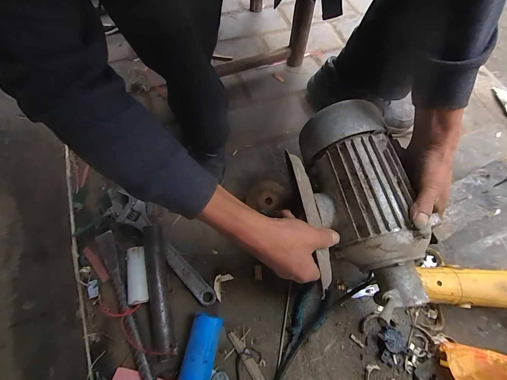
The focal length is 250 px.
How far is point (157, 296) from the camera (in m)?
0.418
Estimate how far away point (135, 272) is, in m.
0.426
